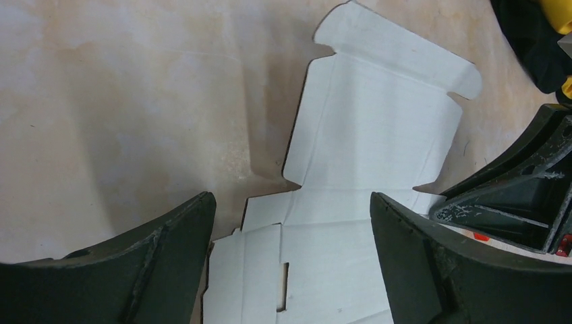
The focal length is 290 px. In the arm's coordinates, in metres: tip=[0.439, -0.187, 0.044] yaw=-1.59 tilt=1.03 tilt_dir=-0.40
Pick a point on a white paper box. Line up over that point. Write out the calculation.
White paper box: pixel (374, 142)
Where the gripper would land: (266, 196)
Offset right in the picture ~ 0.082 m
Offset up in the picture ~ 0.037 m
Picture right, in the arm's axes = (cos(yaw), sin(yaw)) = (cos(-1.59), sin(-1.59)) = (-0.019, -1.000)
Picture up, in the arm's axes = (-sin(yaw), cos(yaw)) = (1.000, -0.019)
Move = offset right * picture right + offset up * picture up = 0.082 * (-0.019, -1.000) + 0.037 * (1.000, -0.019) = (0.035, -0.083) m
Target = tip + move = (0.439, -0.187) + (0.035, -0.083) = (0.474, -0.270) m
Length of the move = sqrt(0.035**2 + (-0.083)**2) = 0.090 m
Lined up before the move (within 0.02 m)? 0.090 >= 0.02, so no
